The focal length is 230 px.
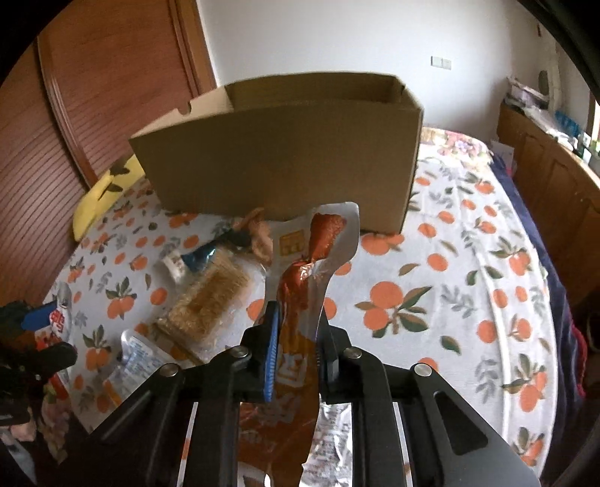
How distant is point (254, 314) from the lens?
0.570 ft

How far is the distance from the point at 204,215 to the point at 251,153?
122mm

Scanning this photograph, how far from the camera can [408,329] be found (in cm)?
14.6

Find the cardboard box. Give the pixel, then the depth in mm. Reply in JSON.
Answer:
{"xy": [285, 150], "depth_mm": 170}

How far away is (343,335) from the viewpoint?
9.1 cm

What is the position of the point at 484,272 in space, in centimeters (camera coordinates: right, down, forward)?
(17.8, 2.2, 16.1)

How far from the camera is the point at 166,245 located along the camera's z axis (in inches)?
9.60

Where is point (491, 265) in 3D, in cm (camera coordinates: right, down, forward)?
(19.2, 1.6, 16.4)

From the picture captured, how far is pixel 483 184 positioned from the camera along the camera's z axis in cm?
24.4

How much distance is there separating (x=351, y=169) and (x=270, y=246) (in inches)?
3.61

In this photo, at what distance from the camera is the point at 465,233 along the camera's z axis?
194 mm

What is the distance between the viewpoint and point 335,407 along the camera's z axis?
4.56 inches

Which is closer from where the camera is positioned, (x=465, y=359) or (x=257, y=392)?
(x=257, y=392)

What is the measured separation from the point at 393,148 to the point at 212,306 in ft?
0.569

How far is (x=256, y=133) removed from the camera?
163 mm

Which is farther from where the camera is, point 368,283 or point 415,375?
point 368,283

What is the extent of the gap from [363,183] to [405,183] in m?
0.034

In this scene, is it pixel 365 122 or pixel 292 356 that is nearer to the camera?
pixel 292 356

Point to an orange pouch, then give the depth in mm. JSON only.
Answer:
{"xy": [296, 360], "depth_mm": 96}
